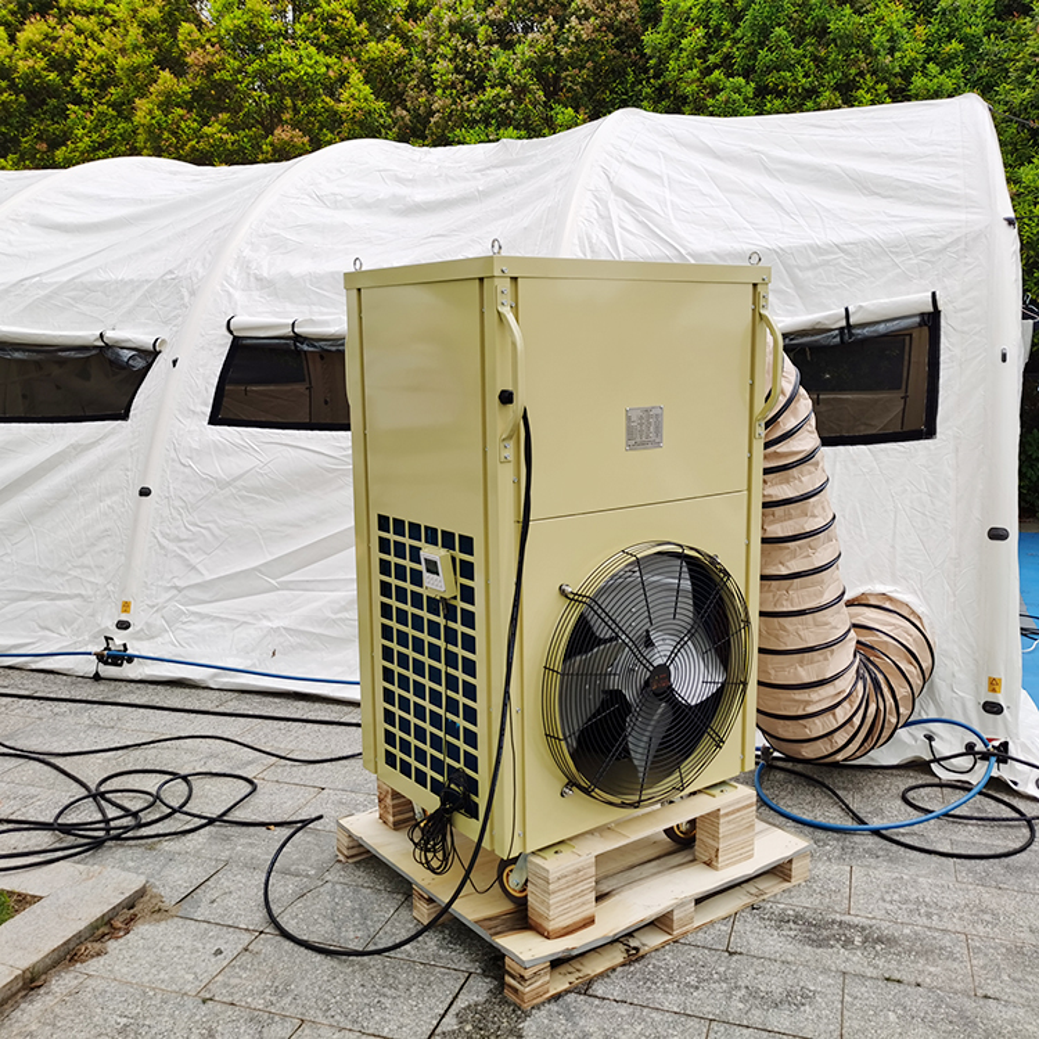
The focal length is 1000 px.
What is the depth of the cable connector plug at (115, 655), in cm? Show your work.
Edge pixels: (92, 676), (133, 656)
True span ≈ 28.1 cm
Span in pixels = sqrt((133 - 92)^2 + (676 - 656)^2) = 46 px
Depth = focal length * true span / span in pixels = 1000 * 28.1 / 46 = 610.9 cm
